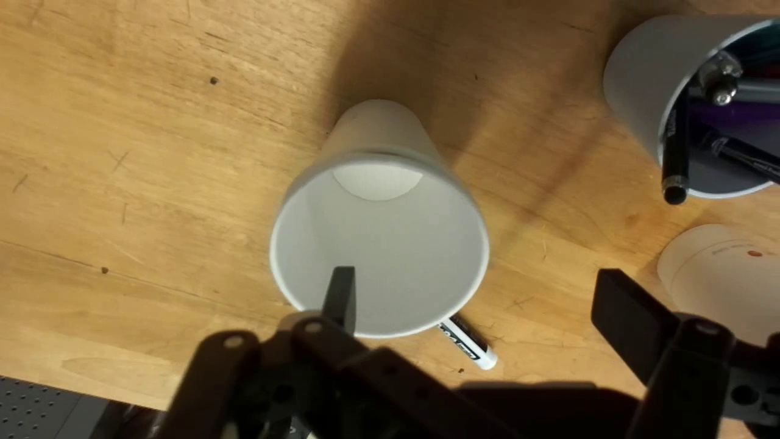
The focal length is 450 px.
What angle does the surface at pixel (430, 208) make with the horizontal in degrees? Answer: 89
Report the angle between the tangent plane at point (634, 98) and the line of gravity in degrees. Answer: 8
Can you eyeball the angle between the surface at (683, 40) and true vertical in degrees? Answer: 9
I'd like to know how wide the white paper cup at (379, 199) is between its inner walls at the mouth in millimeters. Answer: 82
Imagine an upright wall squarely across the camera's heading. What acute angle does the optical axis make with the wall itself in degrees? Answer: 32
